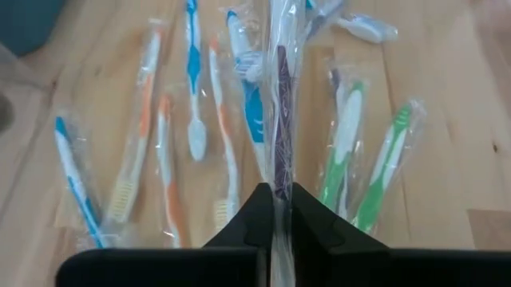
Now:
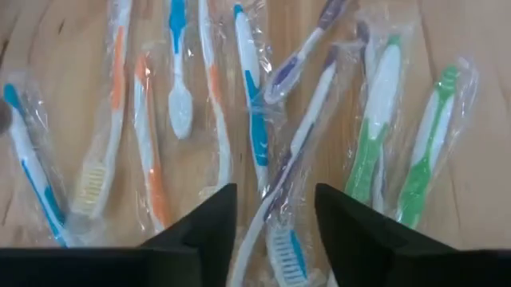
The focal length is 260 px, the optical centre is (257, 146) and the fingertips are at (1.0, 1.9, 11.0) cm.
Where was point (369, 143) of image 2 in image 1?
[335, 167]
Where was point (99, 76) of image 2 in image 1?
[129, 111]
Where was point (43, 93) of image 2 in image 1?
[84, 124]
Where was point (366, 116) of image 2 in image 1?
[334, 146]
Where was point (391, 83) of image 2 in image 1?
[354, 120]
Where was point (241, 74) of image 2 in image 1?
[243, 111]
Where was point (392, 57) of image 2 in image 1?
[355, 99]
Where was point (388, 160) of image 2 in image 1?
[351, 181]
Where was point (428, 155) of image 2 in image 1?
[382, 177]
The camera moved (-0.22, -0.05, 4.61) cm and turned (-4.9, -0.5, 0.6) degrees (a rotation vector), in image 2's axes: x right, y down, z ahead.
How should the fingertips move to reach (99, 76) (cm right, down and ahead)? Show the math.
In image 1: (129, 111)
Lens distortion: small
Without the rotation = (129, 111) rotated by (4.9, 0.5, -0.6) degrees = (129, 90)
Shift in x = 129 - 99 = 30 px
Pixels from centre = 129 - 257 = -128 px
Depth = (focal length * move right - pixels from centre * move ahead) / shift = (260 * (-0.22) - (-128) * 4.61) / 30 = (-57.2 - (-590.08)) / 30 = 532.88 / 30 = 17.8 cm
Right of the camera ~ -11.0 cm
Down from the camera ~ -4.9 cm
From the fingertips = (right, down, depth) - fingertips = (-11.0, -4.9, 17.8) - (1.0, 1.9, 11.0) = (-12.0, -6.8, 6.8) cm
Is that point where the fingertips would close? no
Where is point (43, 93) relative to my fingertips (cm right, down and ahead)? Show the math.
In image 1: (84, 124)
Lens distortion: small
Without the rotation = (84, 124) rotated by (4.9, 0.5, -0.6) degrees = (85, 103)
Shift in x = 85 - 43 = 42 px
Pixels from centre = 85 - 257 = -172 px
Depth = (focal length * move right - pixels from centre * move ahead) / shift = (260 * (-0.22) - (-172) * 4.61) / 42 = (-57.2 - (-792.92)) / 42 = 735.72 / 42 = 17.5 cm
Right of the camera ~ -14.6 cm
Down from the camera ~ -3.6 cm
From the fingertips = (right, down, depth) - fingertips = (-14.6, -3.6, 17.5) - (1.0, 1.9, 11.0) = (-15.6, -5.5, 6.5) cm
Is that point where the fingertips would close? no
